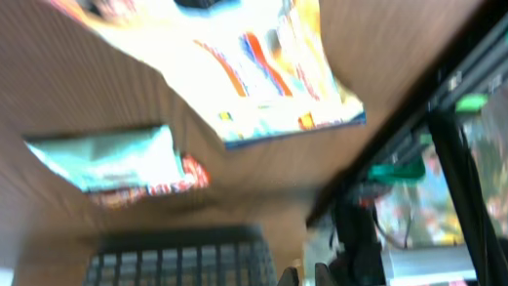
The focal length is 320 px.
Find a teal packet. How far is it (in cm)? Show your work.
Location: (106, 161)
Endpoints: (48, 167), (176, 153)
Size in the image = √((176 − 48)² + (167 − 153)²) = 129 px
Real size ≈ 12.3 cm
Distance from the camera = focal length × real size ÷ size in the image = 320 × 12.3 ÷ 129 = 30.5 cm
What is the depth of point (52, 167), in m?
0.304
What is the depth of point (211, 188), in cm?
45.5
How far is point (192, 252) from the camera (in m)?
0.609
